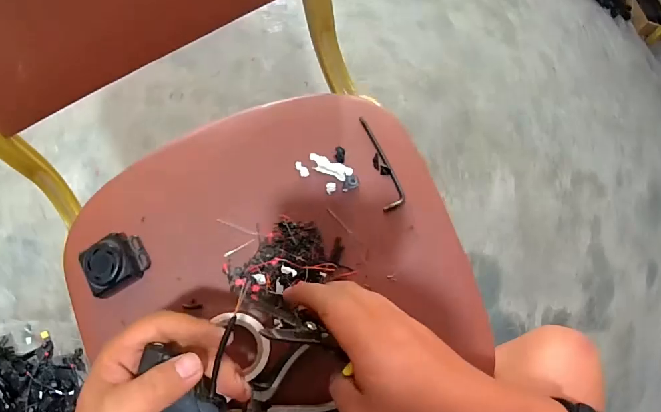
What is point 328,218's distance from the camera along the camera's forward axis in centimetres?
38.2

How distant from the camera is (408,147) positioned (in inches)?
15.86

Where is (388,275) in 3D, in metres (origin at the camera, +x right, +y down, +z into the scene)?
(0.054, 0.062, 0.370)

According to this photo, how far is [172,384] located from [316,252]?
195mm

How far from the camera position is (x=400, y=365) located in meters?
0.223

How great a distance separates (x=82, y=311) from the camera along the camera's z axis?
0.350 m

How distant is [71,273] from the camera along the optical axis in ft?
1.179

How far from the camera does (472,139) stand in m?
0.930

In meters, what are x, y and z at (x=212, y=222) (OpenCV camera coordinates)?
(-0.110, 0.015, 0.375)

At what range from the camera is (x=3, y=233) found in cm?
75.6

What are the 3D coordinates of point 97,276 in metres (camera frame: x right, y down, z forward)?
(-0.209, 0.062, 0.325)

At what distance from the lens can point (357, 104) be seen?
416mm

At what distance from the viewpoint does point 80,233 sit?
366mm

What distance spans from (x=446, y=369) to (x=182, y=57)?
93.3 centimetres
